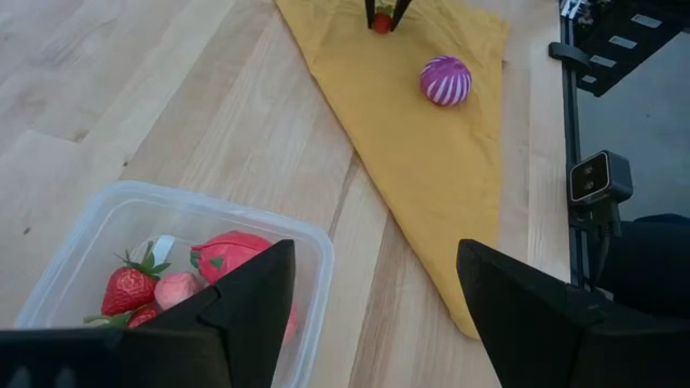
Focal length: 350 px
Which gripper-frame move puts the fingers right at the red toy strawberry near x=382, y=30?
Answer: 3.0cm right, 10.1cm up, 36.6cm forward.
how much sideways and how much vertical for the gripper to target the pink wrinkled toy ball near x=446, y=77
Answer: 9.2cm right, 4.9cm up.
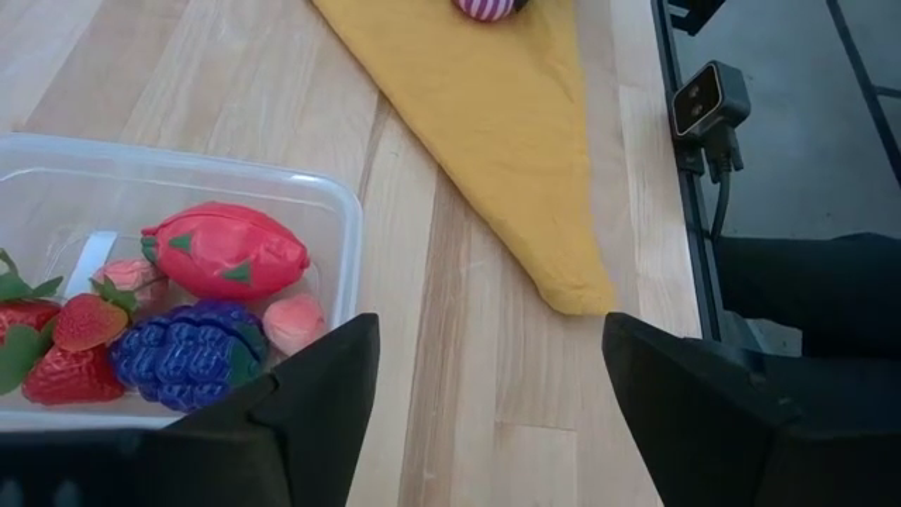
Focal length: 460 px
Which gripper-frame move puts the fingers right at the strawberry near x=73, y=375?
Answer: 16.7cm left, 5.4cm down, 6.1cm forward.
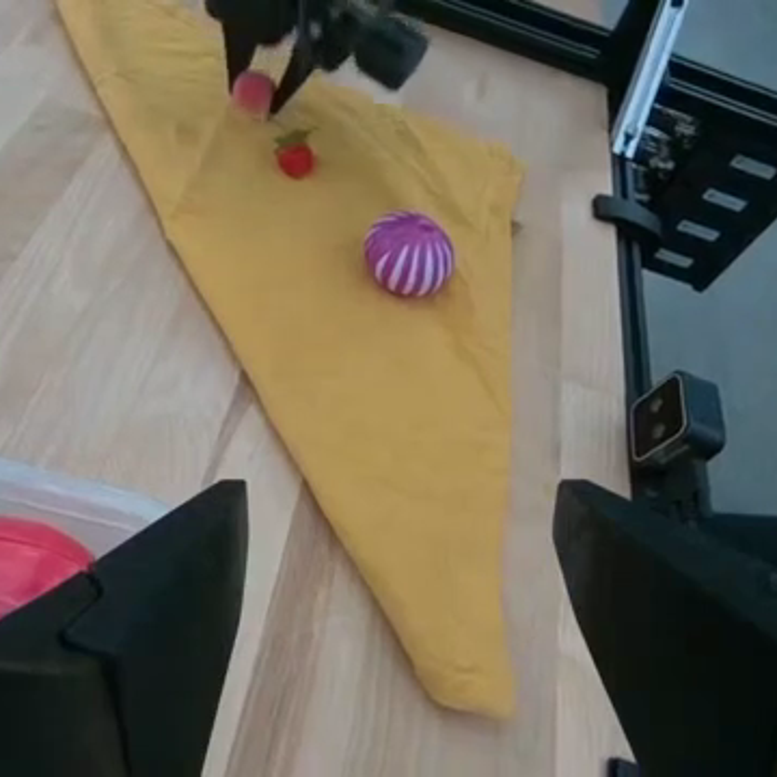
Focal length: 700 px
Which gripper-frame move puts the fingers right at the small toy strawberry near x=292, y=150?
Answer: 4.6cm left, 5.0cm up, 39.9cm forward.
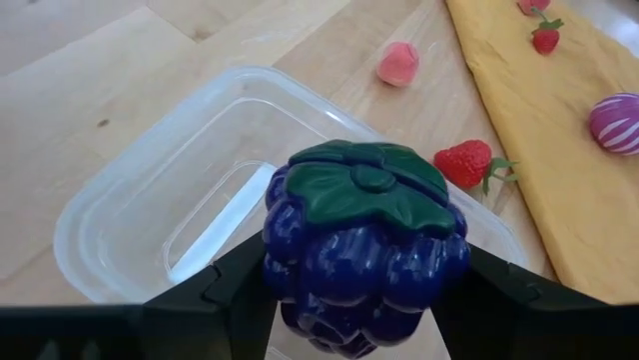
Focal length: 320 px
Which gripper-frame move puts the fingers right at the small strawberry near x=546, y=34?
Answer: 21.5cm right, 8.5cm up, 25.7cm forward.
